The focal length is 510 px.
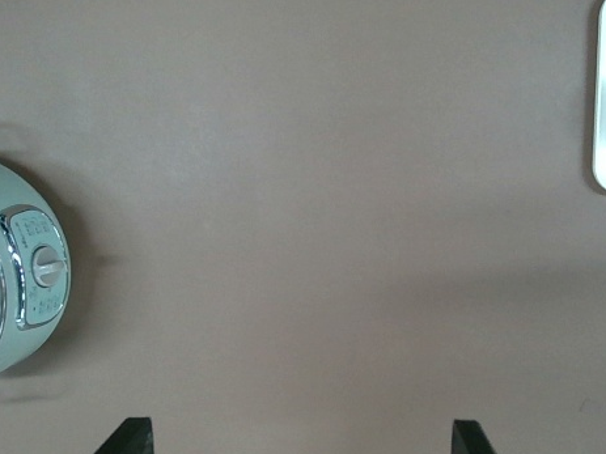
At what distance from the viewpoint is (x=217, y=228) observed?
1.918ft

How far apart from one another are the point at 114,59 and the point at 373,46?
0.281m

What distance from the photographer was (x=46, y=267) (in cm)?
51.2

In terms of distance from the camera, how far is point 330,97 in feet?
1.844

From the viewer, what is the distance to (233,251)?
23.07 inches

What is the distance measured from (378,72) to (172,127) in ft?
0.770

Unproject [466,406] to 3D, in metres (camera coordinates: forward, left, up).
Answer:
(0.589, -0.197, -0.216)

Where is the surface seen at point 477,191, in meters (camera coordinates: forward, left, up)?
(0.563, -0.196, 0.040)

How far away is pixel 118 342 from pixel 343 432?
290 millimetres

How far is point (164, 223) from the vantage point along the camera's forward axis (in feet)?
1.927

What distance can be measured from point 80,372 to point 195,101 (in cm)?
34.8

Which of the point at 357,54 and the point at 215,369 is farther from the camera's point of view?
the point at 215,369

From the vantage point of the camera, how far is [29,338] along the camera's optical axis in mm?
522

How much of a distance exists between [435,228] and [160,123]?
1.075 ft

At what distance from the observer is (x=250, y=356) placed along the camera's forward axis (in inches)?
23.54

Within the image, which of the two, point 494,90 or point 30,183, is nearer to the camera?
point 494,90

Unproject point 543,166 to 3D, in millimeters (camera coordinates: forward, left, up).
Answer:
(556, -270, 68)

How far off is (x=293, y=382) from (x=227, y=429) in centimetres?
10.2

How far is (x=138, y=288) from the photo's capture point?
59.7cm

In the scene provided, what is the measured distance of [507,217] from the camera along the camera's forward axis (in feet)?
1.850

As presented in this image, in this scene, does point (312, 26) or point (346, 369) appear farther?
point (346, 369)
